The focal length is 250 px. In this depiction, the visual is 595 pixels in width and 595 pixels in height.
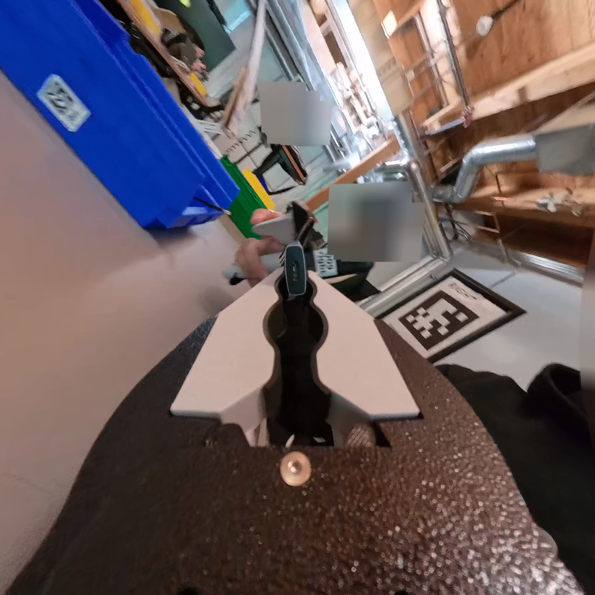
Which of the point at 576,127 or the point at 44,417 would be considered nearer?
the point at 44,417

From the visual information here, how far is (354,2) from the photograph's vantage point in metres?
2.691

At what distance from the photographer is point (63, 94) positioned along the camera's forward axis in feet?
0.835

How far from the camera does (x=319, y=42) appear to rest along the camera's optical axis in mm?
4581

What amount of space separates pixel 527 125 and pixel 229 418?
4015 millimetres

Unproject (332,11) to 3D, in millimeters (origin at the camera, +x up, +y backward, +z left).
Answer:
(4276, -3730, -521)

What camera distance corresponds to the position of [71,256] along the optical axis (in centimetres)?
19.6

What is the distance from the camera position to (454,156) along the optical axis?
3888 mm

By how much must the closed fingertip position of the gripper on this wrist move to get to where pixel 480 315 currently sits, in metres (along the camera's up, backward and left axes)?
(-0.059, -0.477, -0.461)

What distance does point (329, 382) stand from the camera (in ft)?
0.237

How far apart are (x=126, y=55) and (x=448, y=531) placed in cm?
62.8

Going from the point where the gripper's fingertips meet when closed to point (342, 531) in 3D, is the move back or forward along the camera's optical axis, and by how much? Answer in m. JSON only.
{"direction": "back", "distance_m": 0.111}

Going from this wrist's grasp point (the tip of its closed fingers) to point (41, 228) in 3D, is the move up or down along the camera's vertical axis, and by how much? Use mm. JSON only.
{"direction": "up", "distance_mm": 37}

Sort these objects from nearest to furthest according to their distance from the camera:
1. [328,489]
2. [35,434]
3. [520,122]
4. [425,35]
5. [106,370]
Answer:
[328,489]
[35,434]
[106,370]
[520,122]
[425,35]

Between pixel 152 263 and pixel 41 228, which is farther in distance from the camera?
pixel 152 263

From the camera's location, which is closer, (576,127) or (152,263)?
(152,263)

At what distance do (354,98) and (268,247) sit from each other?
5893 mm

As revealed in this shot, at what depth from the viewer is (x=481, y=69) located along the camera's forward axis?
8.997ft

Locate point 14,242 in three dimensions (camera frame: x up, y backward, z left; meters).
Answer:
(0.036, -0.164, 0.186)

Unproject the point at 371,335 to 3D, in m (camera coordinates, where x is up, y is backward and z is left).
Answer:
(-0.014, -0.088, -0.026)

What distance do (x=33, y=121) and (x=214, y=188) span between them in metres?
0.244

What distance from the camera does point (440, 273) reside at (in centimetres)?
407.1

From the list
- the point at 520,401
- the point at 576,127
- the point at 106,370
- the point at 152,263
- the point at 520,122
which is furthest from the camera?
the point at 520,122

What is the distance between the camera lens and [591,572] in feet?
0.665

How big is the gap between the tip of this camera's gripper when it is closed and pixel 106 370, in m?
0.145

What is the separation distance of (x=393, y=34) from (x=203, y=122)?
367.0cm

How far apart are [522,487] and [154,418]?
37.5 centimetres
